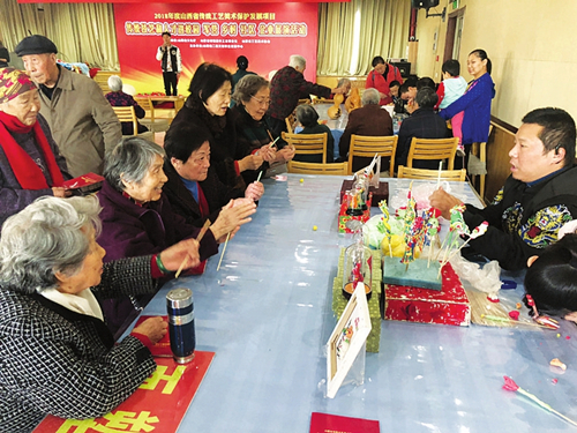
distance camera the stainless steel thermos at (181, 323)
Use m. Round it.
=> Approx. 1.76 meters
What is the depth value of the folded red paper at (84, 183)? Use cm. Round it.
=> Approx. 275 centimeters
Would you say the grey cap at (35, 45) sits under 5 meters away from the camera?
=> Yes
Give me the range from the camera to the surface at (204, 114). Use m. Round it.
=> Approx. 2.98 meters
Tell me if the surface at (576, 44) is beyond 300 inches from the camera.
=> No
